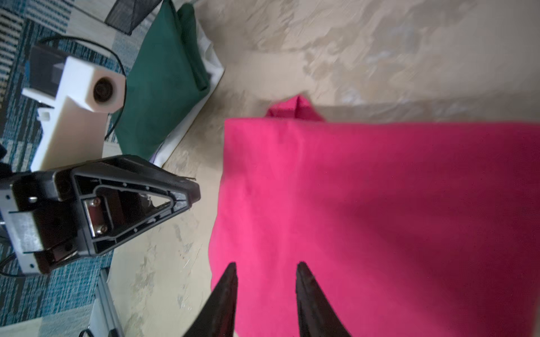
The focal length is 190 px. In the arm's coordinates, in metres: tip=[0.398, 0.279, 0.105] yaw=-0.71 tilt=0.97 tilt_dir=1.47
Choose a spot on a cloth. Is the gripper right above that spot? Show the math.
Cloth: at (404, 208)
Spot straight below the gripper: (317, 258)
Gap right in the picture ≈ 0.057 m
Gap up in the picture ≈ 0.030 m
Picture right, in the arm's axes = (cos(yaw), sin(yaw)) = (cos(-0.71), sin(-0.71)) = (0.758, -0.652)
Picture up, in the arm's axes = (-sin(yaw), cos(yaw)) = (0.652, 0.758)
Move = gap right · picture right + gap up · picture up = 0.057 · (0.758, -0.652) + 0.030 · (0.652, 0.758) = (0.063, -0.014) m
Goal = tip + move = (0.398, 0.279) + (0.063, -0.014) = (0.461, 0.265) m
Distance to move = √(0.063² + (-0.014)²) = 0.065 m
Lined up (within 0.02 m)? 0.065 ≥ 0.02, so no
